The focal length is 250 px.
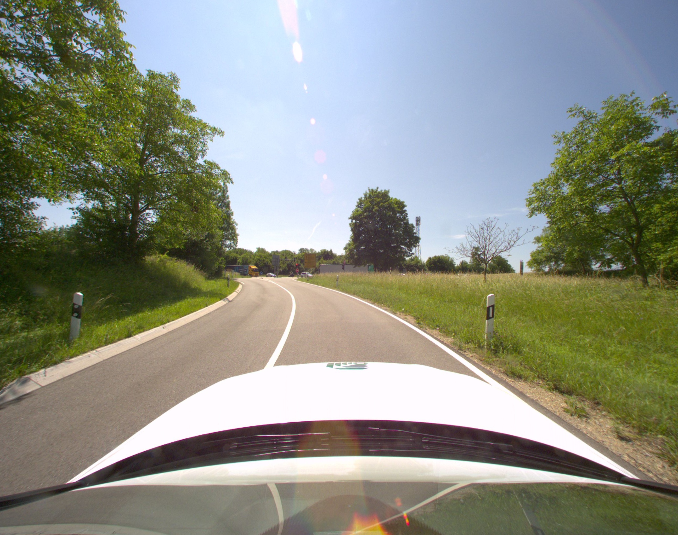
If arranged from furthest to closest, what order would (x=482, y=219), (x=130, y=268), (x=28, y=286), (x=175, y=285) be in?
(x=482, y=219) > (x=175, y=285) > (x=130, y=268) > (x=28, y=286)

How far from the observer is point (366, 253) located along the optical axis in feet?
122

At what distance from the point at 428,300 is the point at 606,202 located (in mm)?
11152

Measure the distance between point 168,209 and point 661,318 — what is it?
21875 mm

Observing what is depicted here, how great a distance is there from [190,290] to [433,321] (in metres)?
15.3

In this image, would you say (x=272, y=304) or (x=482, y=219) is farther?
(x=482, y=219)

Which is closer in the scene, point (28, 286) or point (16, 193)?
point (16, 193)

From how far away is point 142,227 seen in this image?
47.1ft

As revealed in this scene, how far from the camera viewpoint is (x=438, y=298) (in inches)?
455

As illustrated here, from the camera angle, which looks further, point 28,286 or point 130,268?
point 130,268

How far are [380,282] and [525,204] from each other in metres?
10.1

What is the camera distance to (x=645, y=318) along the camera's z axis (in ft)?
16.2

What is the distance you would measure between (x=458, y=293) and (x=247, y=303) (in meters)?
9.45

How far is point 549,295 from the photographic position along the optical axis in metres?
7.28

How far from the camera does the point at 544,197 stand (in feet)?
43.9

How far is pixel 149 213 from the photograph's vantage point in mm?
17088

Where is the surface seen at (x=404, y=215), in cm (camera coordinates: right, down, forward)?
(1080, -879, 4483)

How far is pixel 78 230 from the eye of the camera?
12015 mm

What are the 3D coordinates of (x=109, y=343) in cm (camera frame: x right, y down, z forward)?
(-470, 153, 509)

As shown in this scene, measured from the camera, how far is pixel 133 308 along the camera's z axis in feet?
31.5

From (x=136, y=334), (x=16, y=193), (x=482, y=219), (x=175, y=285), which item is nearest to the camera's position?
(x=136, y=334)

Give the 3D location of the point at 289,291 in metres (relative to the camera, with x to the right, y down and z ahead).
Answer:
(-3.66, 1.69, 17.22)

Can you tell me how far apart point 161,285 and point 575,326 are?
672 inches
